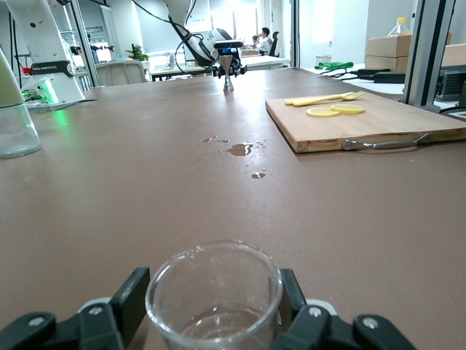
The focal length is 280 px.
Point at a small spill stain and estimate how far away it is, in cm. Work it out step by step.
Location: (242, 149)
Edges: (229, 149), (251, 149)
Span in the image = 251 - 229 = 22 px
Actual span ≈ 3.2 cm
Distance from the camera = focal length * actual span / span in the image = 280 * 3.2 / 22 = 40.7 cm
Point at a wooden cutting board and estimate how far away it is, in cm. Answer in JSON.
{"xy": [389, 120], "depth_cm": 42.2}
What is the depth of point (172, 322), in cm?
13.1
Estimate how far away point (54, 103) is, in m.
0.956
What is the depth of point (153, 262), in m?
0.202
